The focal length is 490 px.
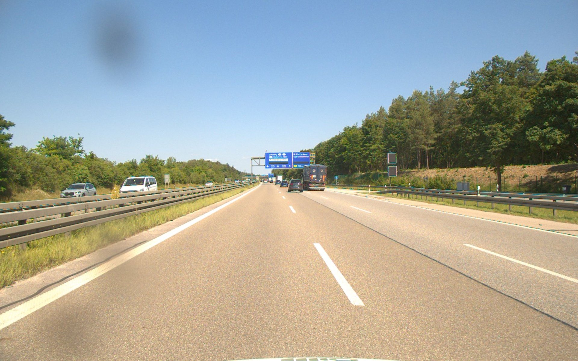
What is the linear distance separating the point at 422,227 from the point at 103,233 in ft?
32.0

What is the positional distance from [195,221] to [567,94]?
4492 cm

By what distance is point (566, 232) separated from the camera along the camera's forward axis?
14.6 m

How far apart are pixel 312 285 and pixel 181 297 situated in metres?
1.94

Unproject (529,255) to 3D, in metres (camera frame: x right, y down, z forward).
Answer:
(4.87, 1.53, 10.04)

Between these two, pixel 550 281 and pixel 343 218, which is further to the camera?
pixel 343 218

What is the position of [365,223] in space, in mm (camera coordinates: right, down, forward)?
(2491, 1551, 16990)

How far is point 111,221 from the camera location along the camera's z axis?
13.2 m

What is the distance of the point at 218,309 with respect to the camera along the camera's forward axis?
584 cm

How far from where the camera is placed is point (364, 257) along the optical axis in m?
9.61

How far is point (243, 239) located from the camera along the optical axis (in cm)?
1233

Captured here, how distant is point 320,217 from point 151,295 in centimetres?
1350

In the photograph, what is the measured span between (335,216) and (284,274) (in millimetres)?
12507

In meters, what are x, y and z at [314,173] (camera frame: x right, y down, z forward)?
(3.02, -0.59, 72.03)

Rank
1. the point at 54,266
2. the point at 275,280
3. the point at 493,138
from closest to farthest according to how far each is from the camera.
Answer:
the point at 275,280
the point at 54,266
the point at 493,138

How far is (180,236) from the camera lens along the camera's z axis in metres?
12.9

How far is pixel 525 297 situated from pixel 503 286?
67 centimetres

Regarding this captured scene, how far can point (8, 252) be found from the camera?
29.4 feet

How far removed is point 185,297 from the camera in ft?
20.6

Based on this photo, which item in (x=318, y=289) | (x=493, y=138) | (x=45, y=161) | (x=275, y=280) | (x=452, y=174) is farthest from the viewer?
(x=452, y=174)

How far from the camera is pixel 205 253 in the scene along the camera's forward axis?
9976 mm

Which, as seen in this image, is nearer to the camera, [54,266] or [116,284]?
[116,284]

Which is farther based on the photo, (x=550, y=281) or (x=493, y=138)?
(x=493, y=138)
